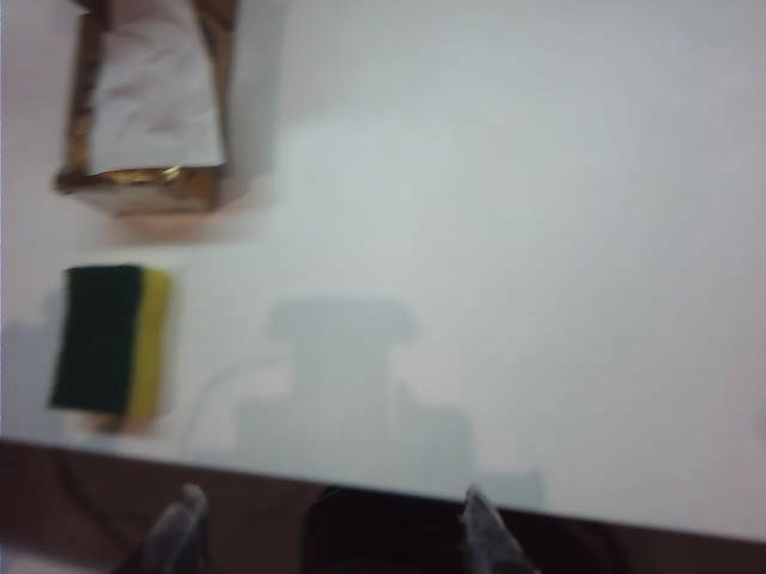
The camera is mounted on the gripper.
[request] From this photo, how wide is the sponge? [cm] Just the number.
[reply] 7.3
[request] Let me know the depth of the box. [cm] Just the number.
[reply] 34.8
